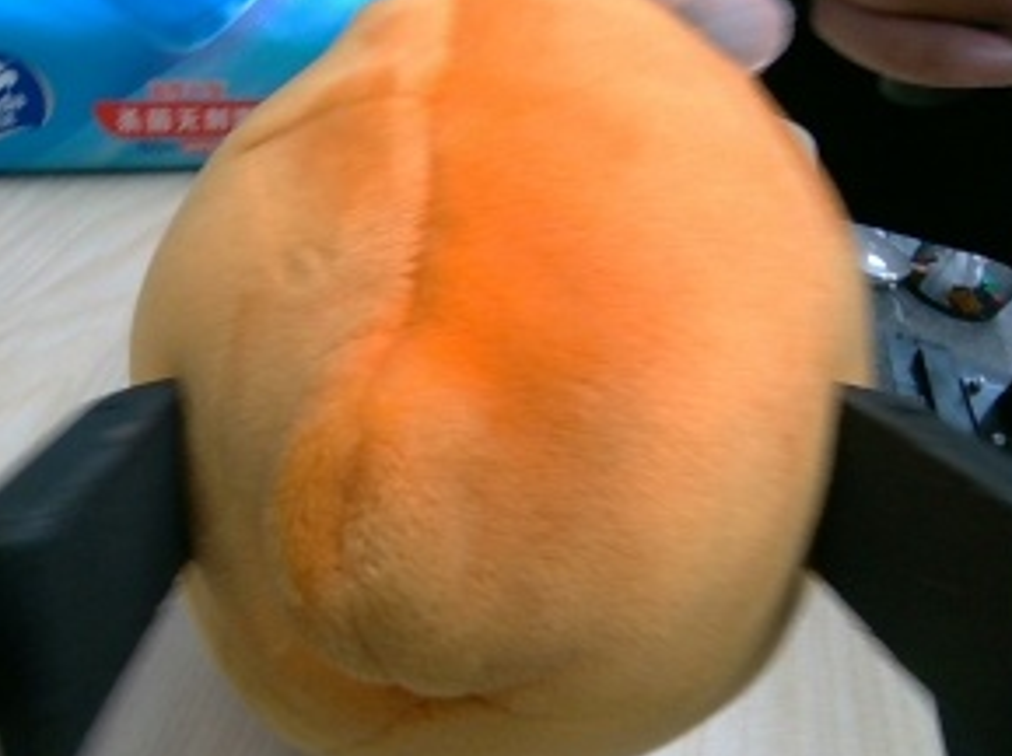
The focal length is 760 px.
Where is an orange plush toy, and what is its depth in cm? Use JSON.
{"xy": [491, 351], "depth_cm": 7.0}
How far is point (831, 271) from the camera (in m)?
0.083
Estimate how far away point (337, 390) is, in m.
0.070
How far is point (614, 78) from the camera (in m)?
0.079
